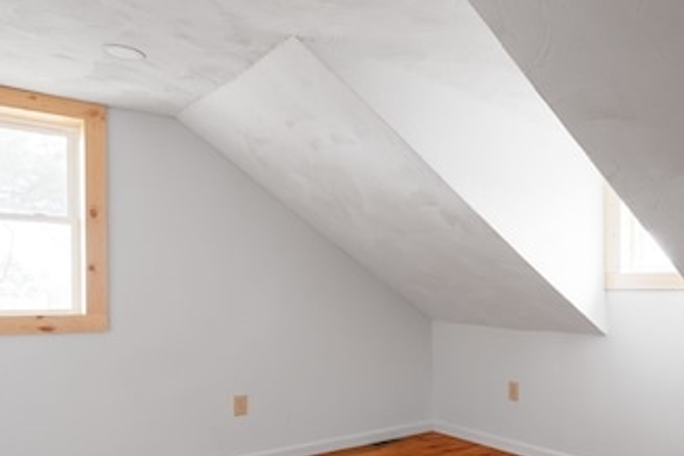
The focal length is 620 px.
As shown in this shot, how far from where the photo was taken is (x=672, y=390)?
9.23 feet

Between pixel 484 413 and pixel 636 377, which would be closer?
pixel 636 377

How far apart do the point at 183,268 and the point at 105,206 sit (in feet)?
1.63

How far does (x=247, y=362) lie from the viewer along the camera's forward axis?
11.8ft

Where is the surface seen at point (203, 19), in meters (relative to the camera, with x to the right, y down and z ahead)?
(-0.46, -0.69, 2.26)

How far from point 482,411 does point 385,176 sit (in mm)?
1953

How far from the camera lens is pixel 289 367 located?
148 inches

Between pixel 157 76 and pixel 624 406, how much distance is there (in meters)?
2.77

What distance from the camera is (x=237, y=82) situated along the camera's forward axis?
282 centimetres

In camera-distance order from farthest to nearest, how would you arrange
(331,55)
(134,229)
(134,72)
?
(134,229)
(134,72)
(331,55)

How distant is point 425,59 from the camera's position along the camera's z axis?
7.84ft

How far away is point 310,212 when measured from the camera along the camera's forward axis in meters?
3.71

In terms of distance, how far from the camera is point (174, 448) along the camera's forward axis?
3.32 metres

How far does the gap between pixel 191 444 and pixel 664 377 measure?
2525 millimetres

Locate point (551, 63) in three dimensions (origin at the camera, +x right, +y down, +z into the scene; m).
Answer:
(0.59, -0.45, 1.75)

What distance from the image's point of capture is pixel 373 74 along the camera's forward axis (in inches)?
96.6

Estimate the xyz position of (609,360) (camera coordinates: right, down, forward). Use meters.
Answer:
(1.45, 0.72, 3.13)

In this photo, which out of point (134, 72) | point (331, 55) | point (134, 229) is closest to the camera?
point (331, 55)

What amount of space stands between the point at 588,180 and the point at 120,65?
228 centimetres

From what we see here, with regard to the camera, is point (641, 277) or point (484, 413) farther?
point (484, 413)

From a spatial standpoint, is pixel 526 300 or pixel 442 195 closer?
pixel 442 195

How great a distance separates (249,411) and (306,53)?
2125mm

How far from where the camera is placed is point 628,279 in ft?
10.00
